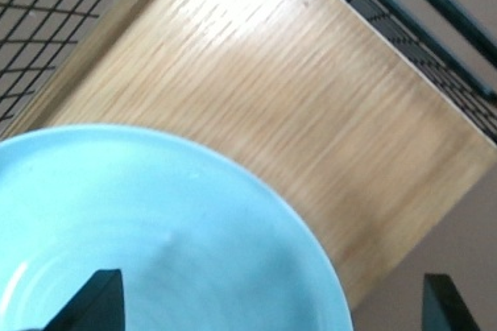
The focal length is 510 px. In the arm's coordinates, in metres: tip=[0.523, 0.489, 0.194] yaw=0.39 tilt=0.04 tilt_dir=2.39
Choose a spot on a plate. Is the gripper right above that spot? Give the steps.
Plate: at (139, 272)
Where the gripper would land: (283, 255)
Gap right in the picture ≈ -0.057 m
Gap up in the picture ≈ -0.009 m
Picture right, in the arm's axes = (cos(yaw), sin(yaw)) = (cos(0.39), sin(0.39)) = (0.925, 0.380)
Picture up, in the arm's axes = (-sin(yaw), cos(yaw)) = (-0.380, 0.925)
Move = gap right × picture right + gap up × picture up = -0.057 × (0.925, 0.380) + (-0.009) × (-0.380, 0.925) = (-0.049, -0.030) m
Target = tip + move = (0.523, 0.489) + (-0.049, -0.030) = (0.474, 0.459) m
Distance to move = √((-0.049)² + (-0.030)²) = 0.057 m
Lined up (within 0.02 m)? 0.057 ≥ 0.02, so no
